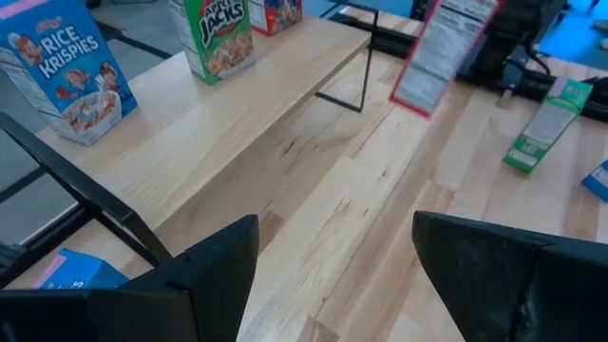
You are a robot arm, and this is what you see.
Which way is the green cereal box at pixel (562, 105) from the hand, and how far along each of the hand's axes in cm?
right 32 centimeters, up 1 centimeter, forward 30 centimeters
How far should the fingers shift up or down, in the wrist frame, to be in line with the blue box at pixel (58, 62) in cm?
up 6 centimeters
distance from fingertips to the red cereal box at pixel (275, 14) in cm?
40 centimeters
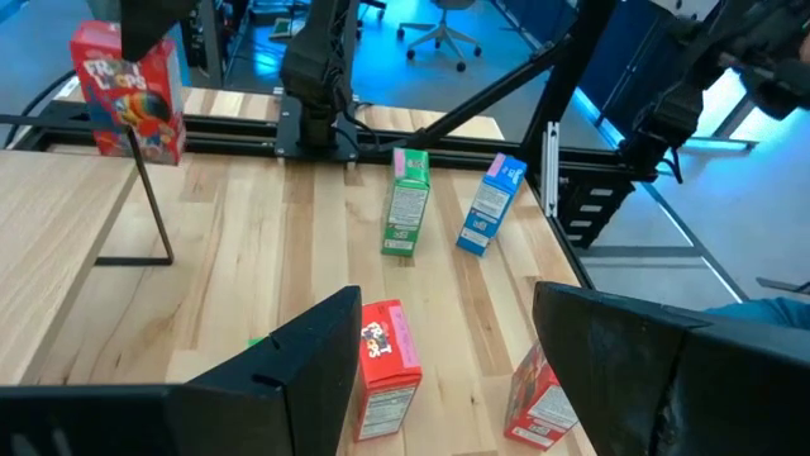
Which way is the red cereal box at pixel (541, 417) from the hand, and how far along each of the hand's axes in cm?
right 11 centimeters, down 23 centimeters, forward 19 centimeters
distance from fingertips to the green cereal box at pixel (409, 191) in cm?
37 centimeters
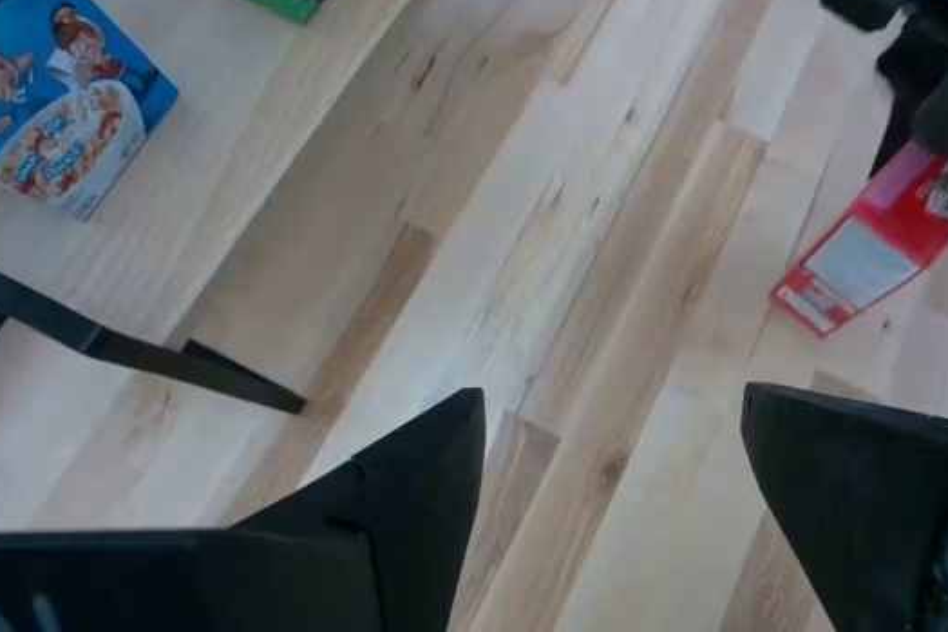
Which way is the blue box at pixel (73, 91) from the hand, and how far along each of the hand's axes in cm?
left 19 centimeters, up 6 centimeters, forward 13 centimeters
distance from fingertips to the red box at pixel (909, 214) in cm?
22 centimeters
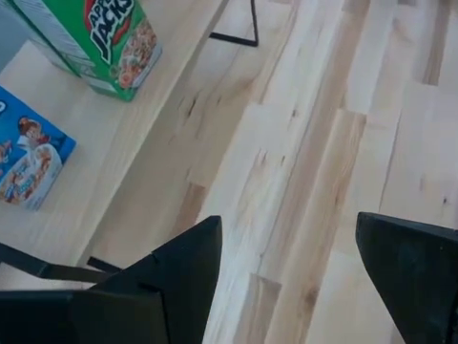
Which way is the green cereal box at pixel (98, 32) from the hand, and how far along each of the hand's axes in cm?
left 14 centimeters, up 8 centimeters, forward 17 centimeters
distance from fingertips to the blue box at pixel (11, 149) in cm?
23 centimeters
